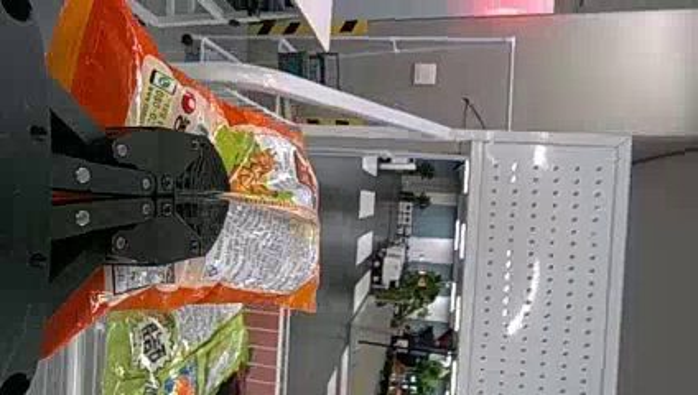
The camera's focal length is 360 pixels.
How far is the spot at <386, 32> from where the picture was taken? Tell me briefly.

Depth: 7.1 feet.

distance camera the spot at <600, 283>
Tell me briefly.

Roughly 1.5 feet from the viewpoint.

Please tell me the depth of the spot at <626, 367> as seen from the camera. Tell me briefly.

It's about 8.1 feet away.

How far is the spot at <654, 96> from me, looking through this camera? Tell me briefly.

Depth: 6.0 feet.

